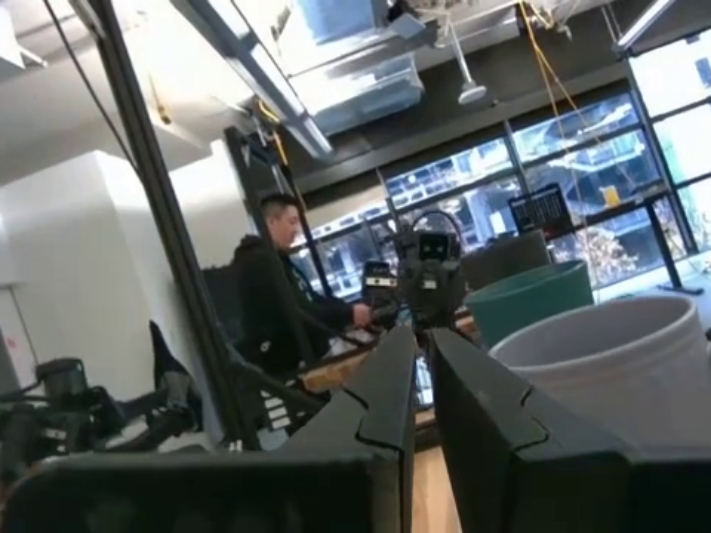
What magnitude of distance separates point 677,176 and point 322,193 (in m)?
3.54

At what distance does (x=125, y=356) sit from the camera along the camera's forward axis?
156.91 inches

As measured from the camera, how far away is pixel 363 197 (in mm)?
5146

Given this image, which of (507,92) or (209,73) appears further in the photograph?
(507,92)

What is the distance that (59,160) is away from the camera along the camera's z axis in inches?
163.15

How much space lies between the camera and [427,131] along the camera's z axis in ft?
16.31

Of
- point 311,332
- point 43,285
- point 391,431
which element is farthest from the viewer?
point 43,285

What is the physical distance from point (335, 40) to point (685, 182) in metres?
3.50

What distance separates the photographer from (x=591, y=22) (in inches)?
182.26

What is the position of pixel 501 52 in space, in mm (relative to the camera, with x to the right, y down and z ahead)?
(1499, -2194, 4831)

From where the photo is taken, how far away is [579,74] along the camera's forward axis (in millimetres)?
4648

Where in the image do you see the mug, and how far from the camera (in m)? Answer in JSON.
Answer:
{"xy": [627, 369], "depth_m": 0.157}

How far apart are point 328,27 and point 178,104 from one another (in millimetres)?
1429

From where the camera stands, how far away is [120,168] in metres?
4.26

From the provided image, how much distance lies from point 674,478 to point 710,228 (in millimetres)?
5451

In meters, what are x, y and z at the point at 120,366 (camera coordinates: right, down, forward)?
(-1.872, 0.801, 3.990)

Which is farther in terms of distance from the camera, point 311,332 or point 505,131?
point 505,131

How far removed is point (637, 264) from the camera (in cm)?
455.4
